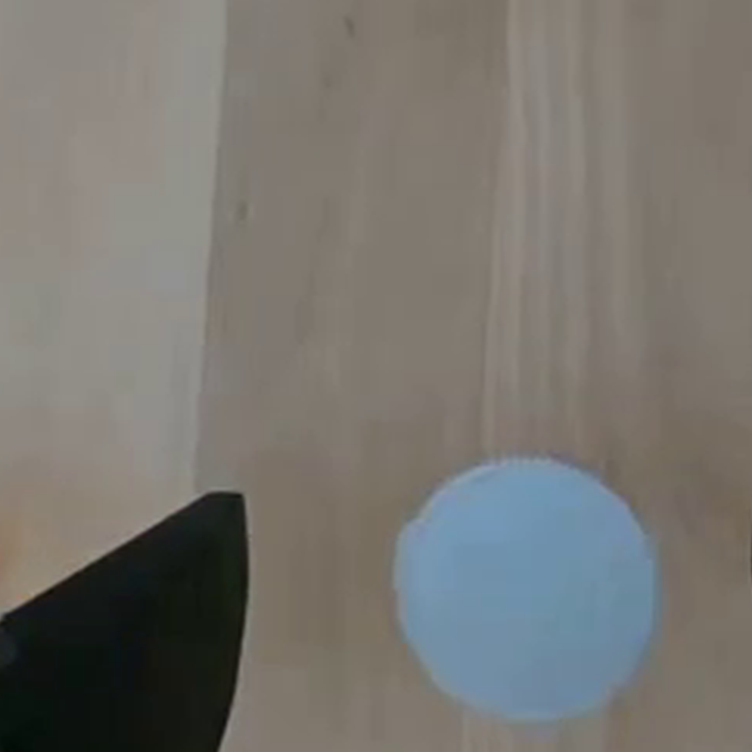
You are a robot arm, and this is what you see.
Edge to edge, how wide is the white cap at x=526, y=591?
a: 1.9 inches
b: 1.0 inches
b: 1.0 inches
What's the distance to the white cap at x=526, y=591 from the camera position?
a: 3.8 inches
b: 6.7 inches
a: 3.8 inches
